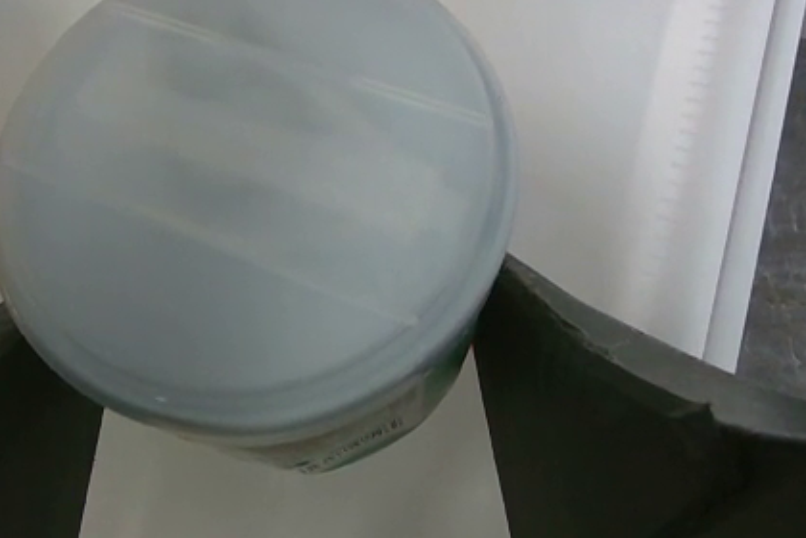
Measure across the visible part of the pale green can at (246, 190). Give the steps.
Actual size ≈ 6.6 cm
Edge pixels: (13, 111), (496, 275)
Size in pixels = √((496 - 13)² + (275 - 111)²) = 510 px
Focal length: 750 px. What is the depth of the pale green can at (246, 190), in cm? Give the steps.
Depth = focal length · actual size / size in pixels = 750 · 6.6 / 510 = 9.7 cm
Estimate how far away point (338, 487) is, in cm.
13.7
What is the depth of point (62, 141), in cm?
9.7
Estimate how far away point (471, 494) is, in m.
0.13
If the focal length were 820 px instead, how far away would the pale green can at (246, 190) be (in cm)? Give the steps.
Depth = focal length · actual size / size in pixels = 820 · 6.6 / 510 = 10.6 cm
